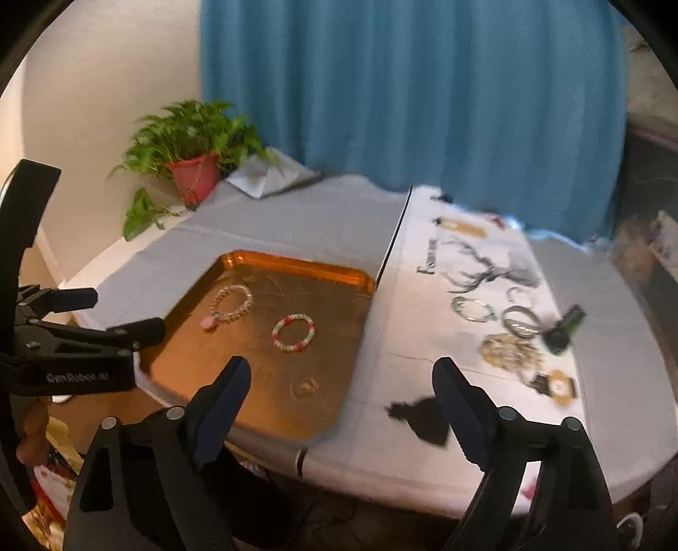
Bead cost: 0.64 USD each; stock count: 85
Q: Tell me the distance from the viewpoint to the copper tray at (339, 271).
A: roughly 38.0 cm
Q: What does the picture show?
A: A robot gripper setup faces a table with a copper-coloured tray, bracelets and other jewellery, a potted plant and a blue curtain behind.
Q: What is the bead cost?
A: 0.64 USD each
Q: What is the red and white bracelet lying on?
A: It is lying on the copper-coloured tray.
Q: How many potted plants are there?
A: One
